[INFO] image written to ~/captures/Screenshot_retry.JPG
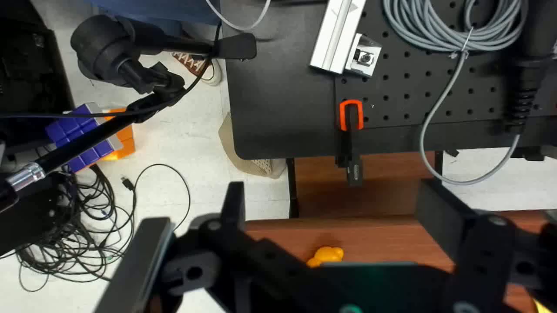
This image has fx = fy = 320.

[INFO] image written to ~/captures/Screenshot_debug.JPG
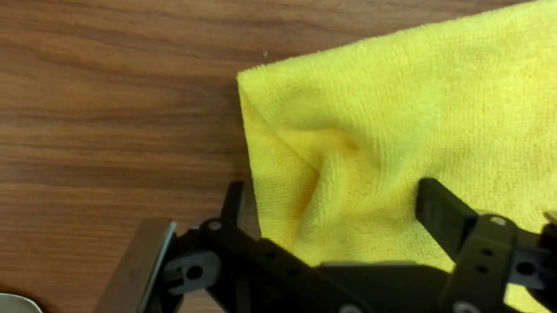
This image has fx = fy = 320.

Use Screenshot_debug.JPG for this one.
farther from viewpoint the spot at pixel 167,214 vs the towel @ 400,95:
spot at pixel 167,214
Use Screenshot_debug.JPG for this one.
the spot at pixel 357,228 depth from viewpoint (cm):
16
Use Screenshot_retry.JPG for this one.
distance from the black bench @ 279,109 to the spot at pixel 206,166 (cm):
93
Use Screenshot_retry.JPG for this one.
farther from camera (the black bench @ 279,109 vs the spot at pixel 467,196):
spot at pixel 467,196
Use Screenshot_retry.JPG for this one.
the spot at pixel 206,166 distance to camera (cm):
131
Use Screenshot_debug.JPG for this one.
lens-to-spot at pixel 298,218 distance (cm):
16
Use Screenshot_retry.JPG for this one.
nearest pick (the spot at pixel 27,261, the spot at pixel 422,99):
spot at pixel 422,99
